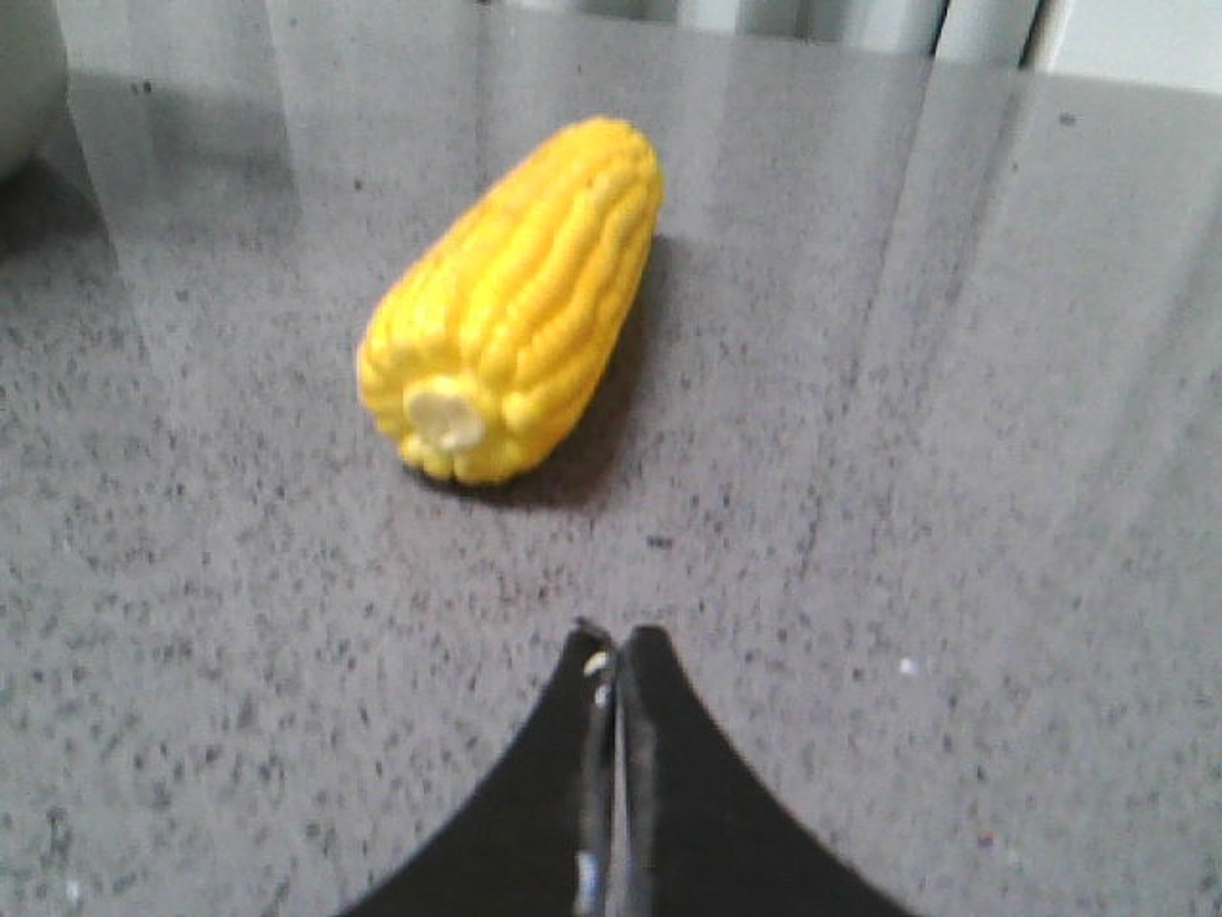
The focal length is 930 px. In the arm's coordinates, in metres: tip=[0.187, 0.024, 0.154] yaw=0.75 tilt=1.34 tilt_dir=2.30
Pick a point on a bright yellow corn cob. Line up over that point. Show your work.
Bright yellow corn cob: pixel (485, 348)
Going straight down, the gripper lands at: (607, 899)
Gap right in the picture ≈ -0.027 m
Gap up in the picture ≈ 0.092 m
Picture right, in the arm's axes = (cos(yaw), sin(yaw)) = (cos(0.75), sin(0.75)) = (0.732, 0.682)
Picture up, in the arm's axes = (-sin(yaw), cos(yaw)) = (-0.682, 0.732)
Move = gap right × picture right + gap up × picture up = -0.027 × (0.732, 0.682) + 0.092 × (-0.682, 0.732) = (-0.083, 0.049) m
Goal = tip + move = (0.187, 0.024) + (-0.083, 0.049) = (0.104, 0.073) m
Length of the move = √((-0.083)² + 0.049²) = 0.096 m
Already lined up (within 0.02 m)? 0.096 ≥ 0.02, so no
